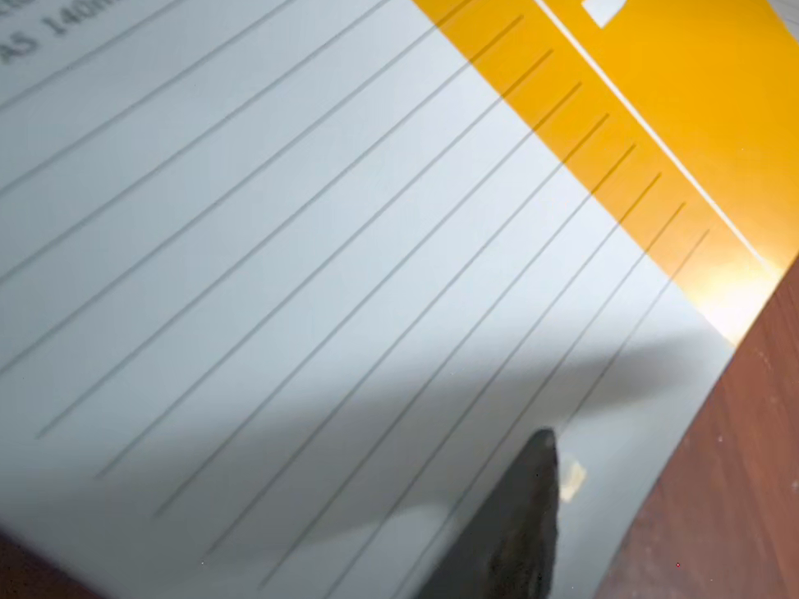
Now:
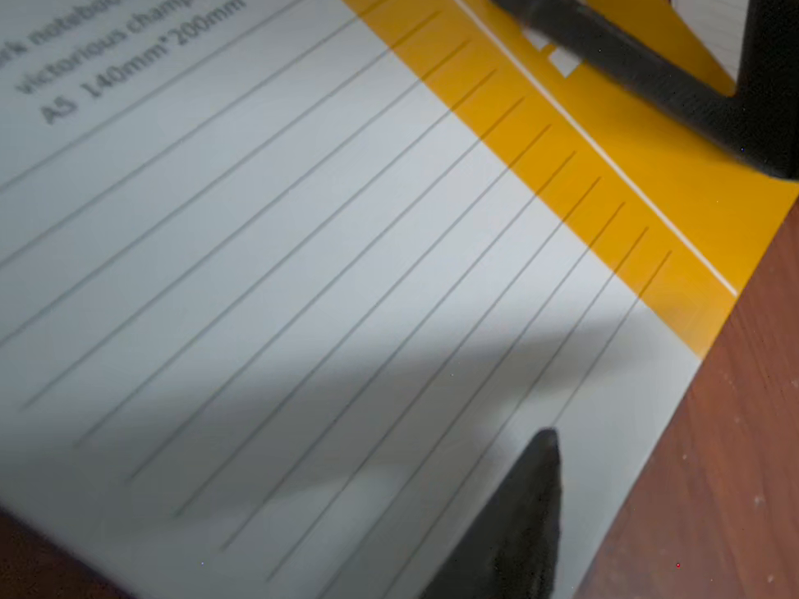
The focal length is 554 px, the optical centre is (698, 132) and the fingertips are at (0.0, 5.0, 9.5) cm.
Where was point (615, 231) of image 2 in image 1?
[648, 206]
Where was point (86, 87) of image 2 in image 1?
[49, 22]
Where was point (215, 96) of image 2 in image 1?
[200, 38]
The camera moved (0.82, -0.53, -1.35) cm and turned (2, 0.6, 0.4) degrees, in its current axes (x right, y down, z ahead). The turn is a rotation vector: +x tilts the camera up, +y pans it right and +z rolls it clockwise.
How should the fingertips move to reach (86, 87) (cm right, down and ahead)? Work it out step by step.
Match in image 1: (49, 22)
Lens distortion: small
Without the rotation = (49, 22) rotated by (-2, -0.6, -0.4) degrees = (38, 45)
Shift in x = 38 - 86 = -48 px
Pixels from centre = 38 - 698 = -660 px
Depth = (focal length · move right - pixels from centre · move ahead) / shift = (554 · 0.82 - (-660) · (-1.35)) / (-48) = (454.28 - 891) / (-48) = -436.72 / (-48) = 9.1 cm
Right of the camera = (x - centre x) · depth / focal length = (86 - 698) · 9.1 / 554 = -10.1 cm
Down from the camera = (y - centre y) · depth / focal length = (87 - 132) · 9.1 / 554 = -0.7 cm
From the fingertips = (right, down, depth) - fingertips = (-10.1, -0.7, 9.1) - (0.0, 5.0, 9.5) = (-10.1, -5.7, -0.4) cm
If I closed now, would that point be between the fingertips? no
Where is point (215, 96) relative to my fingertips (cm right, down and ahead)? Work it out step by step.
Match in image 1: (200, 38)
Lens distortion: small, but non-square pixels can throw off triangulation
Estimated depth ≈ 10.8 cm
Right of the camera = (x - centre x) · depth / focal length = (215 - 698) · 10.8 / 554 = -9.4 cm
Down from the camera = (y - centre y) · depth / focal length = (96 - 132) · 10.8 / 554 = -0.7 cm
From the fingertips = (right, down, depth) - fingertips = (-9.4, -0.7, 10.8) - (0.0, 5.0, 9.5) = (-9.4, -5.7, 1.3) cm
If I closed now, would that point be between the fingertips? no
